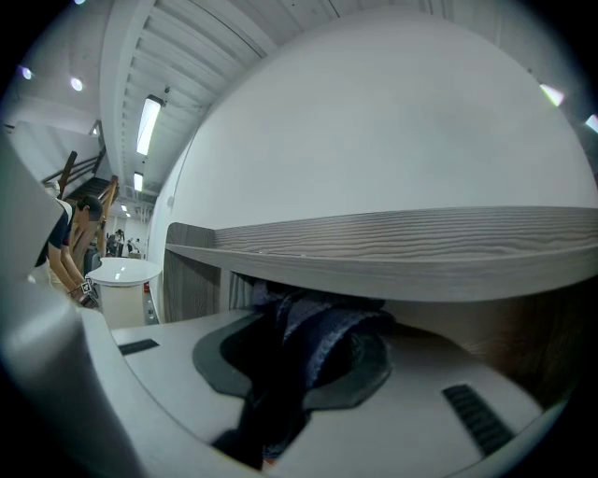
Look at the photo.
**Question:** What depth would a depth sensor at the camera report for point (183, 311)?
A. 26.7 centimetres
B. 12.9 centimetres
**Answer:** A.

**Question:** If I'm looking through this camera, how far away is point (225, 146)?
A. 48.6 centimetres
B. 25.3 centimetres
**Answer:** A.

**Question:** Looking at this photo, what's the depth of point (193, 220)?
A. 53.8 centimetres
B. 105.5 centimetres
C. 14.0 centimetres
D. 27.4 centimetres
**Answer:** A.

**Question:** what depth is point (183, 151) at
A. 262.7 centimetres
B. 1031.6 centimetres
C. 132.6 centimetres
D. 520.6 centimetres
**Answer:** C.

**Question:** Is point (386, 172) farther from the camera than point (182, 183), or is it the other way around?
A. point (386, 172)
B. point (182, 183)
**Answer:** B.

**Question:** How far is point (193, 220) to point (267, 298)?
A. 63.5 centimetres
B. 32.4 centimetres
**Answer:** A.

